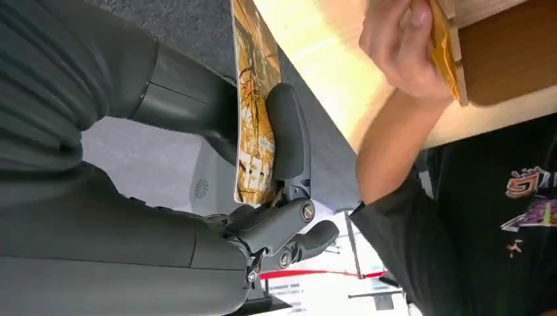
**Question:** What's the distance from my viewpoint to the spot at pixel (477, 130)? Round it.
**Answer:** 51 cm

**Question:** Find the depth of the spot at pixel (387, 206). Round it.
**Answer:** 49 cm

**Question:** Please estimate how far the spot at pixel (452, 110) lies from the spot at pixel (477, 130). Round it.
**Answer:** 11 cm

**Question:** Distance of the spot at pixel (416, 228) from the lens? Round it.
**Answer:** 50 cm

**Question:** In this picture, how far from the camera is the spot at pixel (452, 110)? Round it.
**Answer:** 45 cm

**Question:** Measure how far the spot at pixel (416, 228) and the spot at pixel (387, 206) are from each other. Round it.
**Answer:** 6 cm

